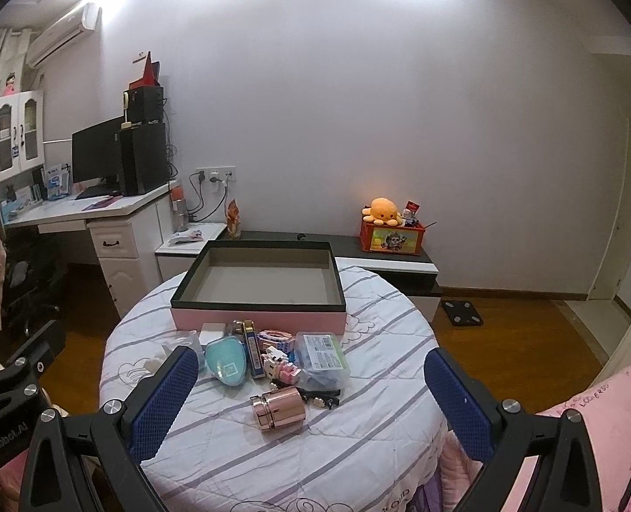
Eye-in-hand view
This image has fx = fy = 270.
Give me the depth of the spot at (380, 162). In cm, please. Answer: 141.3
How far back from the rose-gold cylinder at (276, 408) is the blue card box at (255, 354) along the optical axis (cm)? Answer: 7.9
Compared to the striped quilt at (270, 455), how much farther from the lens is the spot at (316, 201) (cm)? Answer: 128.5
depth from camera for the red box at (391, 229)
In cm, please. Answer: 135.4
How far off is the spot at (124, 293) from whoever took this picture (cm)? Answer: 117.6
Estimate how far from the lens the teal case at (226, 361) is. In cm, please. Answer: 32.1
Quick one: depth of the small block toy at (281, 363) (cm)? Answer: 32.2
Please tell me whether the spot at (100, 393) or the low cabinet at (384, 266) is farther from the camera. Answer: low cabinet at (384, 266)
